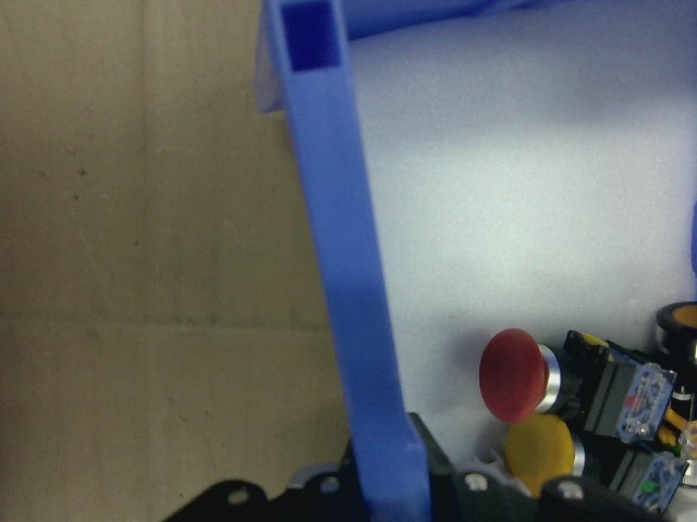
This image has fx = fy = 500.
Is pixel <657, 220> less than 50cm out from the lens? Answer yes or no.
Yes.
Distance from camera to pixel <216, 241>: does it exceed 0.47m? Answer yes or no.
No.
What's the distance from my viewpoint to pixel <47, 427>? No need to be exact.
Estimated at 28cm.
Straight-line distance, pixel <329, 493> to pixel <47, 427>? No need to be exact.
Around 24cm, point to point.
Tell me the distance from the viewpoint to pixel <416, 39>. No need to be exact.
Roughly 22cm from the viewpoint.
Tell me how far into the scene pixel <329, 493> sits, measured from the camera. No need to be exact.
Somewhere near 11cm.
